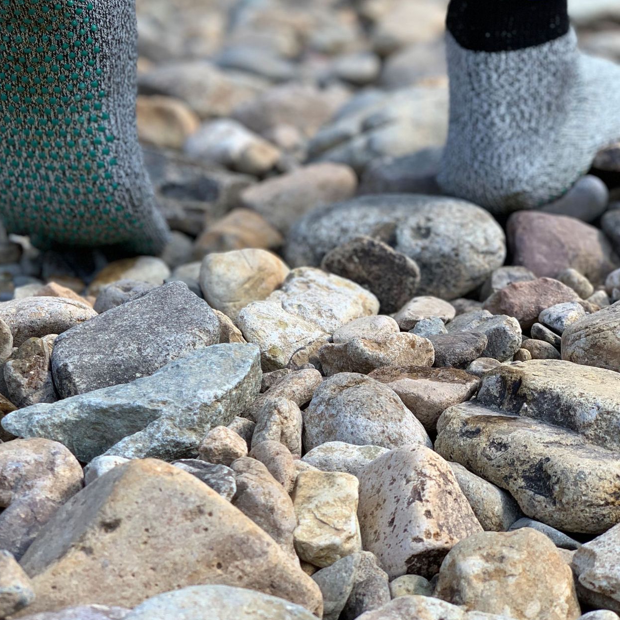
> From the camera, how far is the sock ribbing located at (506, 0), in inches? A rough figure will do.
Around 37 inches.
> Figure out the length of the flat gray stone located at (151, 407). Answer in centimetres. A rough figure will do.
It's 11 centimetres long.
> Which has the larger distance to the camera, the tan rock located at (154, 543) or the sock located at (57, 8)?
The sock is farther.
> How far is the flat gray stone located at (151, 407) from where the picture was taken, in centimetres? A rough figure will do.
Looks like 70 centimetres.
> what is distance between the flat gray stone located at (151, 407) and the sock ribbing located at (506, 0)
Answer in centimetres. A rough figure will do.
About 37 centimetres apart.
